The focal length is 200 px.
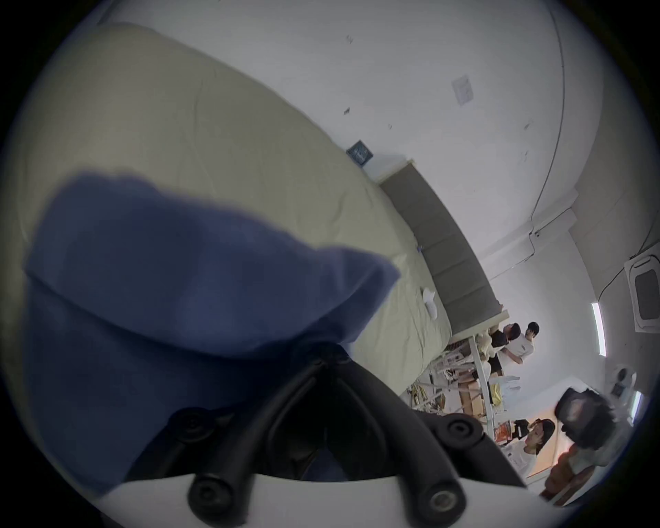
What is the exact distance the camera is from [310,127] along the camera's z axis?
68.2cm

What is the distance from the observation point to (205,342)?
10.4 cm

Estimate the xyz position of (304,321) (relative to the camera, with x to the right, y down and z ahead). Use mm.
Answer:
(-16, 36, 118)

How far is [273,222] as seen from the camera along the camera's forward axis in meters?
0.227

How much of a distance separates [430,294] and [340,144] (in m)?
1.007

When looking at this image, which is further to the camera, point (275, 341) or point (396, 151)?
point (396, 151)

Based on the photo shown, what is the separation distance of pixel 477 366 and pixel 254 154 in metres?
1.141

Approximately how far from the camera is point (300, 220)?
0.278 metres

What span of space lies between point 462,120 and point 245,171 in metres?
1.645

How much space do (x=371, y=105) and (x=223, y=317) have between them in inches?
49.50

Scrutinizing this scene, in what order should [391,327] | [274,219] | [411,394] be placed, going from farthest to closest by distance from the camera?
[411,394] > [391,327] > [274,219]

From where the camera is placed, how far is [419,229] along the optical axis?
1.067 m

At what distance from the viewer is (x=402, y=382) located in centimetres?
29.5

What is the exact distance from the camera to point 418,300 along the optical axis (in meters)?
0.658

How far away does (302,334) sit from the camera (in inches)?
4.60

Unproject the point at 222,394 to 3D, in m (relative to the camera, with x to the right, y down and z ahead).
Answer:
(-0.071, 0.085, 0.096)

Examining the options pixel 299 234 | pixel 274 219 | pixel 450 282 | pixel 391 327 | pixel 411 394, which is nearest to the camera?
pixel 274 219

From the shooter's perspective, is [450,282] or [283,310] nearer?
[283,310]

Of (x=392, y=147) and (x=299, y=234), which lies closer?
(x=299, y=234)

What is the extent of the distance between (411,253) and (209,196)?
859mm

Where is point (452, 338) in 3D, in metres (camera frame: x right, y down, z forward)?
(0.639, 0.386, 0.842)

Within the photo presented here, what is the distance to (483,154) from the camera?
4.218ft

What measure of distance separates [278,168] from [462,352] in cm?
128.0
